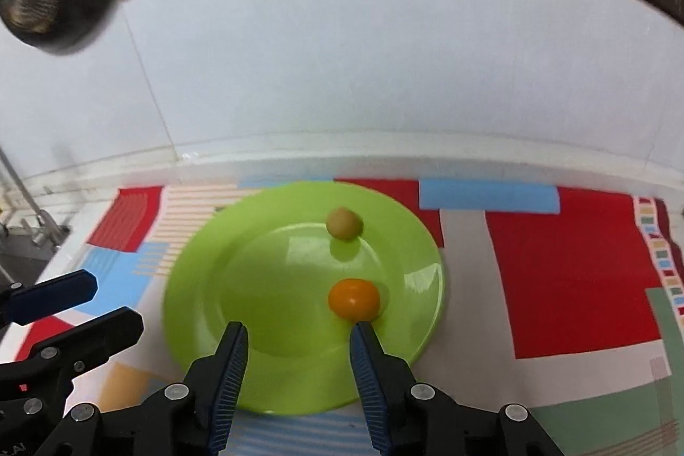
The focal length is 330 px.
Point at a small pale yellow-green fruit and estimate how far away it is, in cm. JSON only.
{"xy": [343, 223], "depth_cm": 27.4}
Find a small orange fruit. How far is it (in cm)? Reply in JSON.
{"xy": [353, 298], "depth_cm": 20.7}
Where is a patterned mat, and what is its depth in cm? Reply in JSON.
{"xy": [574, 280], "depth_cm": 20.3}
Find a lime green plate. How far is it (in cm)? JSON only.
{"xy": [240, 280], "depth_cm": 26.8}
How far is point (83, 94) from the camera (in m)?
0.315
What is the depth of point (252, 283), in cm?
26.4
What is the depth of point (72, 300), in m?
0.146
